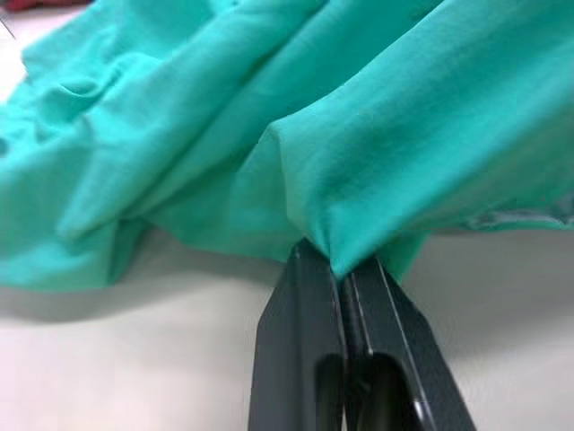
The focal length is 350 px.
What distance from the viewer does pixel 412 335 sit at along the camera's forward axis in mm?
61

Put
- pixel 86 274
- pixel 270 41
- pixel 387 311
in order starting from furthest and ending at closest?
1. pixel 86 274
2. pixel 270 41
3. pixel 387 311

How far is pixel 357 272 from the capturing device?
67 mm

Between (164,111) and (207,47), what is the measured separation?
22 millimetres

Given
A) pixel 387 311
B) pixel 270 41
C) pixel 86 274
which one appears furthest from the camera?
pixel 86 274

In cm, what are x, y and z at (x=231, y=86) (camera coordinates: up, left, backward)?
(3.4, 1.5, -9.3)

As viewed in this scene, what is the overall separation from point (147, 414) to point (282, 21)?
12.6 centimetres

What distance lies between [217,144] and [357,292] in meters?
0.059

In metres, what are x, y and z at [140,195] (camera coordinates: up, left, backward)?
(0.006, 0.047, -0.113)

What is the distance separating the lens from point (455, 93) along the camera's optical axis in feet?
0.221

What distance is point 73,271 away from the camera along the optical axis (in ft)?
0.433

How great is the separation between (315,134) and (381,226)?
24 mm

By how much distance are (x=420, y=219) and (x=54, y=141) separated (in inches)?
4.82

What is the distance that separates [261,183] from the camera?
9.8cm

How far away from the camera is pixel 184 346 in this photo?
0.127m

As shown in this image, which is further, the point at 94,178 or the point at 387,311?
the point at 94,178

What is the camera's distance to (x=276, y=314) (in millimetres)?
65

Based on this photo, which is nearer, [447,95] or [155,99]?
[447,95]

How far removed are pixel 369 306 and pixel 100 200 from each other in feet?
0.300

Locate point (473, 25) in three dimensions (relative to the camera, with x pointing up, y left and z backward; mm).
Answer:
(35, -34, -64)

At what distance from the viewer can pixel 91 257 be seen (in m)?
0.130

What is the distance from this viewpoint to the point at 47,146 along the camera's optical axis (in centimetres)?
12.2
